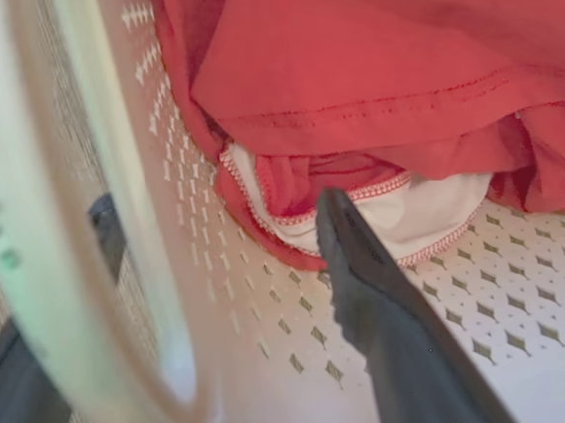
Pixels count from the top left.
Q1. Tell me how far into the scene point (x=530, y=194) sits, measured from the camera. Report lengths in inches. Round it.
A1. 8 in

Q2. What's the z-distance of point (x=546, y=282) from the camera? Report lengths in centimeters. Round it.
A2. 18 cm

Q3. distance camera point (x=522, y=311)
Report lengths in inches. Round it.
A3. 7 in

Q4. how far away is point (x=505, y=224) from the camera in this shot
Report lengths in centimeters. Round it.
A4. 20 cm

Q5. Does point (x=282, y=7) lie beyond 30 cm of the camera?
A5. no

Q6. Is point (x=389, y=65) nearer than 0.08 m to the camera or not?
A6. no

